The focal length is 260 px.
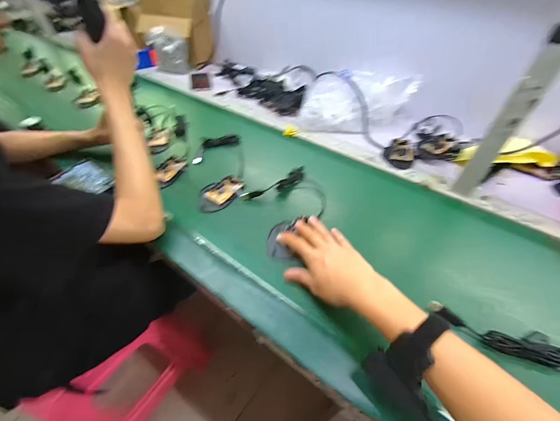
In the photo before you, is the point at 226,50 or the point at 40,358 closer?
the point at 40,358

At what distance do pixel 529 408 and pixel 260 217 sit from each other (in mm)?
448

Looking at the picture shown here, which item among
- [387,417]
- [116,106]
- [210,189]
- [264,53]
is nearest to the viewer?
[387,417]

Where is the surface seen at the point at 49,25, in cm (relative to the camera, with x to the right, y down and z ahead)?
(-104.9, -84.2, 120.1)

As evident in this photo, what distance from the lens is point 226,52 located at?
1.020 metres

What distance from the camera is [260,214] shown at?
56.0 centimetres

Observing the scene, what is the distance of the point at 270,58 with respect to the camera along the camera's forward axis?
96.3 centimetres

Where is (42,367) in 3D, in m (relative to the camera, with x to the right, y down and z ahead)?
(-0.535, 0.354, 0.595)

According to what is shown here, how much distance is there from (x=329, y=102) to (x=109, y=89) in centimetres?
52.4

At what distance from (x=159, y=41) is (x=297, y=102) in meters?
0.561

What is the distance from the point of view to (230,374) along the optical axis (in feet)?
3.130

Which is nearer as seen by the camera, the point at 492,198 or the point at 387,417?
the point at 387,417

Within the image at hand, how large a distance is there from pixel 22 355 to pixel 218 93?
2.688 feet

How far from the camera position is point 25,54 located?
42.26 inches

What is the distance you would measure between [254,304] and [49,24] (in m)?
1.626

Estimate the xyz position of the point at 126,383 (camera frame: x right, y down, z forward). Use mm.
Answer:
(-533, 598, 914)

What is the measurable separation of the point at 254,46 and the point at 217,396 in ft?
4.143

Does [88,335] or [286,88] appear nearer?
[88,335]

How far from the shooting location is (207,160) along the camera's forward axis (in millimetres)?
634

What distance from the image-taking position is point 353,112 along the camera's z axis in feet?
2.367

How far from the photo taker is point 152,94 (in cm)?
84.5

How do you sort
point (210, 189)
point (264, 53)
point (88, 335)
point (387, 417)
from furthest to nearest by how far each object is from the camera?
1. point (264, 53)
2. point (88, 335)
3. point (210, 189)
4. point (387, 417)

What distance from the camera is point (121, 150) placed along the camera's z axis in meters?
0.428
